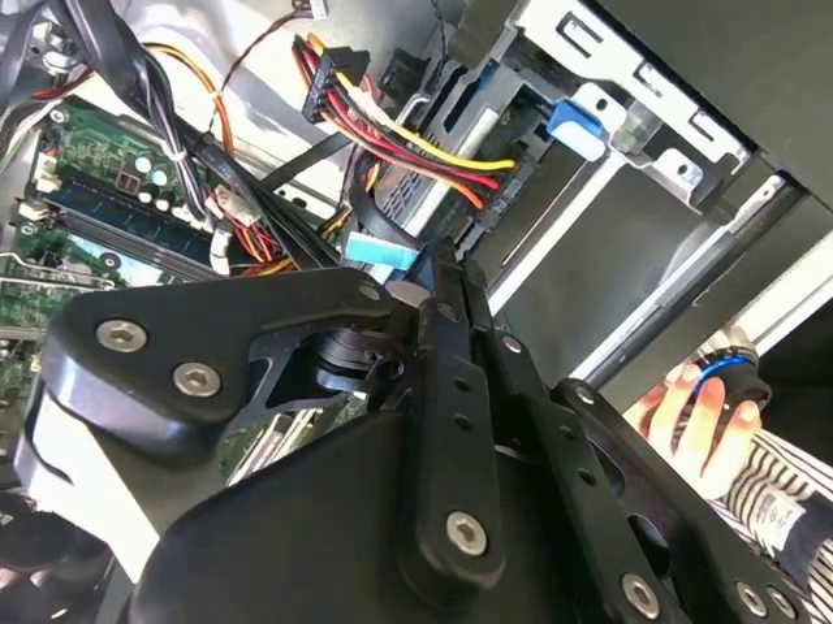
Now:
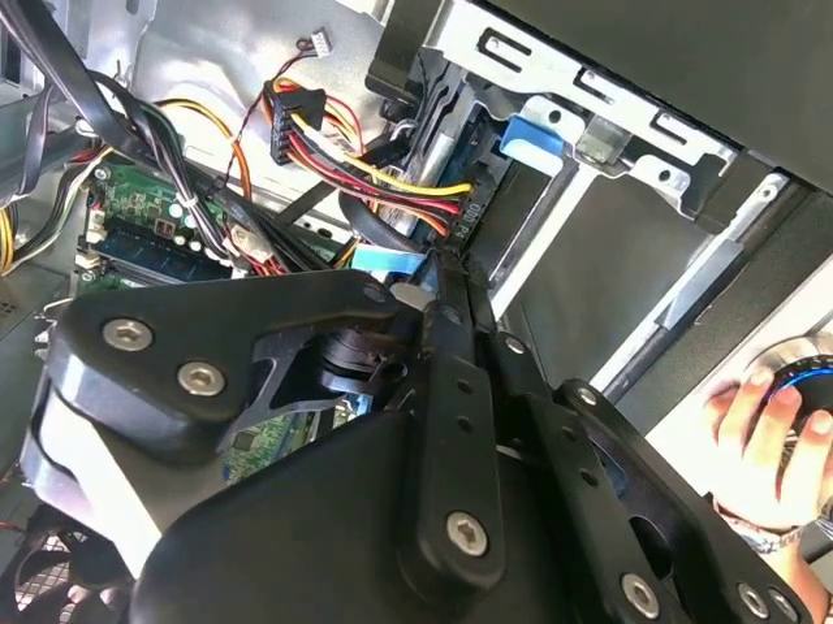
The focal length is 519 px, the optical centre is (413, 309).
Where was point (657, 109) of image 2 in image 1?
[697, 108]
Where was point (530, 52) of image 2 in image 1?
[601, 41]
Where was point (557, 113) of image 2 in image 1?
[604, 102]
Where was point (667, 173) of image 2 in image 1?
[684, 167]
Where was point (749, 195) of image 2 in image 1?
[752, 193]
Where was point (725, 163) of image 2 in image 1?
[739, 162]
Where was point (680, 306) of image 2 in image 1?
[677, 291]
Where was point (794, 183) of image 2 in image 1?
[789, 186]
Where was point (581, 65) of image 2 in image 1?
[642, 59]
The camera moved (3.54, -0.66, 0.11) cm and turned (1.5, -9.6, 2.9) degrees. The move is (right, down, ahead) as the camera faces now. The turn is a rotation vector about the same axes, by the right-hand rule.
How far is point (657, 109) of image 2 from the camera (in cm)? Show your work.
In image 1: (697, 108)
Lens distortion: small
Corrected for the turn = (697, 108) rotated by (-1.5, 9.6, -2.9) degrees = (807, 84)
Disparity in x = 807 - 657 = 150 px
Pixels from centre = 807 - 413 = 394 px
Depth = (focal length × move right - pixels from centre × move ahead) / disparity = (519 × 3.54 - 394 × 0.11) / 150 = (1837.26 - 43.34) / 150 = 1793.92 / 150 = 12.0 cm
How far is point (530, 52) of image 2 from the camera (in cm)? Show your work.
In image 1: (601, 41)
Lens distortion: small
Corrected for the turn = (601, 41) rotated by (-1.5, 9.6, -2.9) degrees = (688, 26)
Disparity in x = 688 - 530 = 158 px
Pixels from centre = 688 - 413 = 275 px
Depth = (focal length × move right - pixels from centre × move ahead) / disparity = (519 × 3.54 - 275 × 0.11) / 158 = (1837.26 - 30.25) / 158 = 1807.01 / 158 = 11.4 cm
